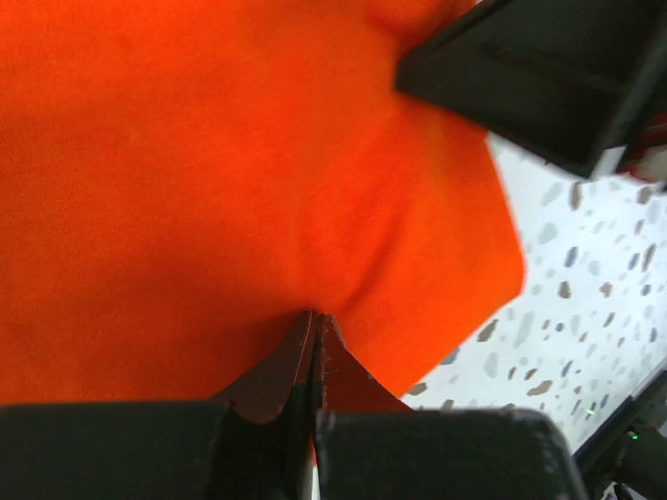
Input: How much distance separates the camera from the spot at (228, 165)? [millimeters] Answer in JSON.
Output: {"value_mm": 127}
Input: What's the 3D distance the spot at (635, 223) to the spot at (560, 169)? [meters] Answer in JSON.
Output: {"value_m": 0.273}
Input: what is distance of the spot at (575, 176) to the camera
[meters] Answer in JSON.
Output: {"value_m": 0.113}
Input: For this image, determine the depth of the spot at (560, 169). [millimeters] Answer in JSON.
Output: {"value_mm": 116}
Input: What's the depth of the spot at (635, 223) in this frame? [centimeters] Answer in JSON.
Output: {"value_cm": 32.5}
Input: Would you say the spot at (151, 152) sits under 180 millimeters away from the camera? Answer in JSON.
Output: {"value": true}
